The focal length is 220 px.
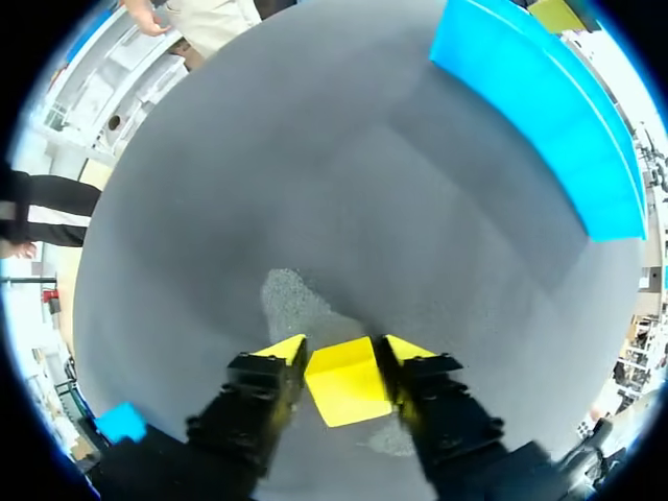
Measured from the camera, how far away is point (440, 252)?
11.0 centimetres

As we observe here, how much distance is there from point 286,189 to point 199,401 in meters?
0.16

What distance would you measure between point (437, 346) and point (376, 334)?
0.04 meters

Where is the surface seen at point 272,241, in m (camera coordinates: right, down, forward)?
(-0.037, -0.007, 0.111)

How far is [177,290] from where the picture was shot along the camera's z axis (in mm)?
111

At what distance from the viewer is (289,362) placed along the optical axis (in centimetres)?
8.0

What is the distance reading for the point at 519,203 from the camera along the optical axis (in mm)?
110

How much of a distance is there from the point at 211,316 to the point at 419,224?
12.9cm

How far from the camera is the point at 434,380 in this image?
66mm

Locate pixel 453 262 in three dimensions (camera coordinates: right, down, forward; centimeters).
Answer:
(5.9, 0.4, 10.9)

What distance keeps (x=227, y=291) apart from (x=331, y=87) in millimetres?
145

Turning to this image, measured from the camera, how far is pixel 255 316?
0.359 feet

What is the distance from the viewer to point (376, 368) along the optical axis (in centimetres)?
7.9

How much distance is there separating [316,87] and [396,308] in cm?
14.8

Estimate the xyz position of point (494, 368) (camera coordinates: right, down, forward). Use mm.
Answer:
(98, 75, 105)

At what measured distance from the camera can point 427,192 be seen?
11.1 centimetres

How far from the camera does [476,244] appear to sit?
0.11m

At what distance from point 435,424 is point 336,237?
9.3 cm
